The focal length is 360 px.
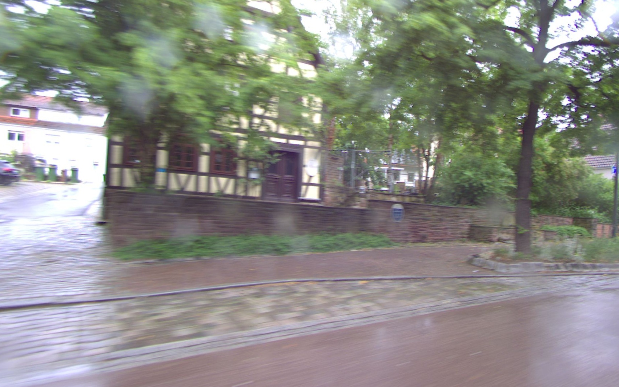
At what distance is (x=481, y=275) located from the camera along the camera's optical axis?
7.71m

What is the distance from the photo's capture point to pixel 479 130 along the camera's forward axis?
11768 mm

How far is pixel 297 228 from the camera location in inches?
435

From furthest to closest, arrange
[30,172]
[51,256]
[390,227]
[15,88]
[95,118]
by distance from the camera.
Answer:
[95,118]
[30,172]
[390,227]
[15,88]
[51,256]

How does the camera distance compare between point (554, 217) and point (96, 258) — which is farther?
point (554, 217)

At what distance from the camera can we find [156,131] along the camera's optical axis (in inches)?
383

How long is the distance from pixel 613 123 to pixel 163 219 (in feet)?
40.3

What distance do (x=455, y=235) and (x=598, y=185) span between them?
33.2 ft

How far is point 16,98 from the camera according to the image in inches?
382

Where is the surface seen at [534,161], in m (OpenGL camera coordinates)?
(10.75, 1.46, -16.67)

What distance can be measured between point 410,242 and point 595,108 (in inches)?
263

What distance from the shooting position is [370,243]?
1112 centimetres

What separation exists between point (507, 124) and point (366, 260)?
21.7ft

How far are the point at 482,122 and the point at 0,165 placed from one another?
2436 centimetres

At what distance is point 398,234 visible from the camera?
12.9m

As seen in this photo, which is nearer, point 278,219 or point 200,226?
point 200,226

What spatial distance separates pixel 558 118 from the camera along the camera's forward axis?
11.1 meters

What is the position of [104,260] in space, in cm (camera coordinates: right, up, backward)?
(-438, -139, -783)

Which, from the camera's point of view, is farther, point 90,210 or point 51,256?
point 90,210

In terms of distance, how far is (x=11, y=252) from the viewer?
8.21m

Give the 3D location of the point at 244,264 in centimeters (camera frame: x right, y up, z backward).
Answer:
(-141, -148, -780)

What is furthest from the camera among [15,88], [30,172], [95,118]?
[95,118]

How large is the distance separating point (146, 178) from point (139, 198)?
2.27 ft
